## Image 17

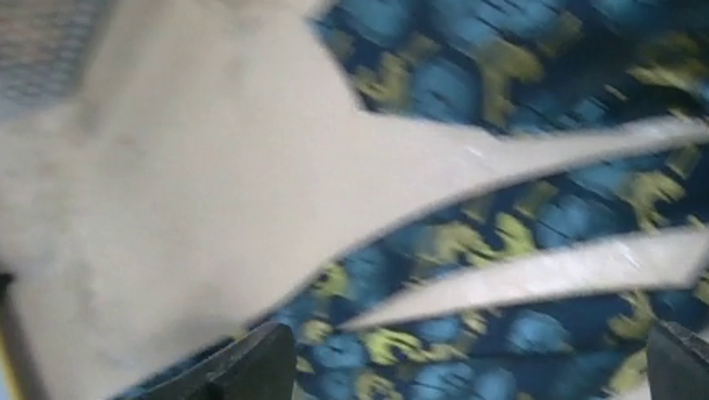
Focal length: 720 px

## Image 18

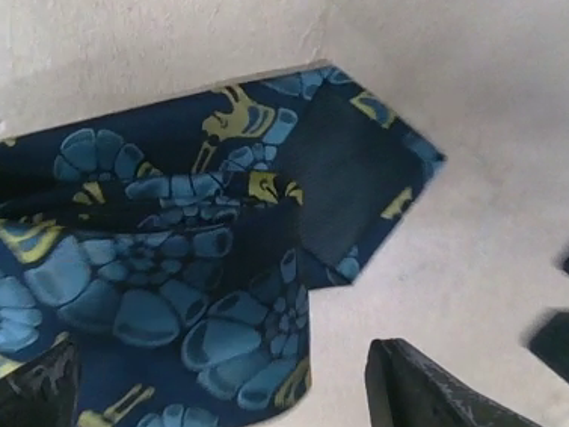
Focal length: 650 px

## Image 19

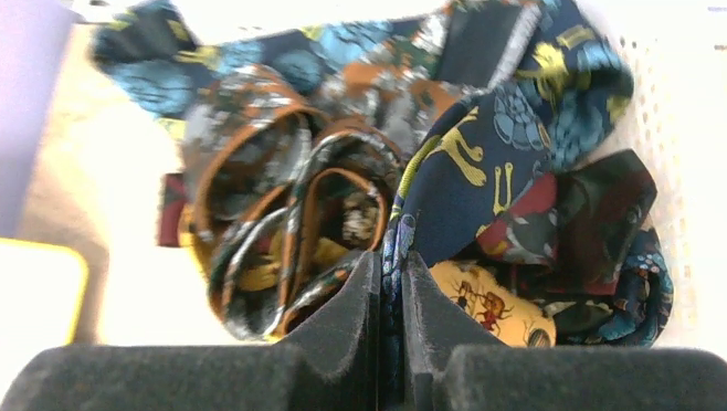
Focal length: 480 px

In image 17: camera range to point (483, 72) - 305 mm.
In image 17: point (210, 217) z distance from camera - 463 mm.
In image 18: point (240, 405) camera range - 170 mm.
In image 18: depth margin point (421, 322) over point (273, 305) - 92 mm.
